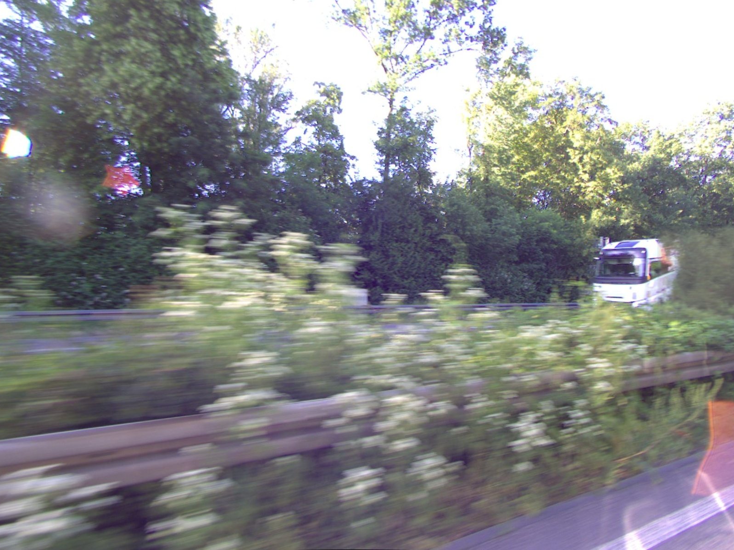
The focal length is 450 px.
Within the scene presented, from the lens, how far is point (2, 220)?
14673 mm

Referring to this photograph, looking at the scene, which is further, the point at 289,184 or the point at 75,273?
the point at 289,184

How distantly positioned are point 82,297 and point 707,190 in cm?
5493

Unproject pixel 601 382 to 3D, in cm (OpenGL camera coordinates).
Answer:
(181, -79, -352)

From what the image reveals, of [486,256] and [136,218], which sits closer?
[136,218]

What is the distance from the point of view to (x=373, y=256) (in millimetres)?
22823

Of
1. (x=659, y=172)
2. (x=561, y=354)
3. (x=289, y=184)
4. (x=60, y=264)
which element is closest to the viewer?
(x=561, y=354)

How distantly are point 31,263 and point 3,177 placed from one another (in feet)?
9.34

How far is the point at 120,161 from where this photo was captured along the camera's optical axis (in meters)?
17.7

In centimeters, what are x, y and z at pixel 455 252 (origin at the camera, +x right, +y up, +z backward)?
(491, 122, -2525)

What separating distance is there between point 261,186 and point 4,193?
8958 mm

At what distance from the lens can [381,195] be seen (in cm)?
2319

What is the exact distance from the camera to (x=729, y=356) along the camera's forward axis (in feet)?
19.2

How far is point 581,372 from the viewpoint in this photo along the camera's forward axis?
3.77 m

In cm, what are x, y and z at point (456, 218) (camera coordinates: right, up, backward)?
(505, 305, -2569)

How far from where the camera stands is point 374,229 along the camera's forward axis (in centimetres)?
2278

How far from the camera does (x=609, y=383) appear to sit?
3.81 metres

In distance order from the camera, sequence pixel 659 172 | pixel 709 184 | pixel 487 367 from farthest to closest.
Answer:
1. pixel 659 172
2. pixel 709 184
3. pixel 487 367

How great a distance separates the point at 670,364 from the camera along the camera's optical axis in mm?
4993

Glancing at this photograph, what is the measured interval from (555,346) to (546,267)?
90.0ft

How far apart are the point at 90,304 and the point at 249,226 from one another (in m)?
6.41

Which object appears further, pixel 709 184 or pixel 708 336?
pixel 709 184

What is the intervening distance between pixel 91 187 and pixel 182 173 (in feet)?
10.9
